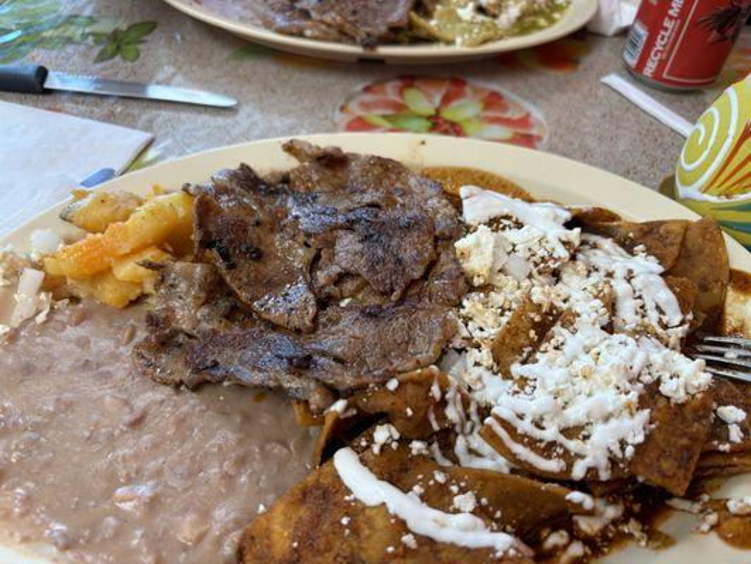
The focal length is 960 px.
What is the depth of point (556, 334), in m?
0.333
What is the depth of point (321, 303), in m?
0.356
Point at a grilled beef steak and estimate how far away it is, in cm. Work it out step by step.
Pixel: (308, 279)
Edges: (136, 350), (460, 229)
Apparent size = sqrt((460 - 136)^2 + (350 - 229)^2) = 346 px
Real size ≈ 12.9 cm
Depth = focal length * real size / apparent size = 960 * 12.9 / 346 = 35.8 cm
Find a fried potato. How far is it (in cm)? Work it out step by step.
Pixel: (124, 237)
Edges: (50, 272), (192, 203)
Apparent size = sqrt((192 - 50)^2 + (272 - 203)^2) = 158 px
Real size ≈ 6.1 cm
Depth = focal length * real size / apparent size = 960 * 6.1 / 158 = 37.1 cm
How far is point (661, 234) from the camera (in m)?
0.374
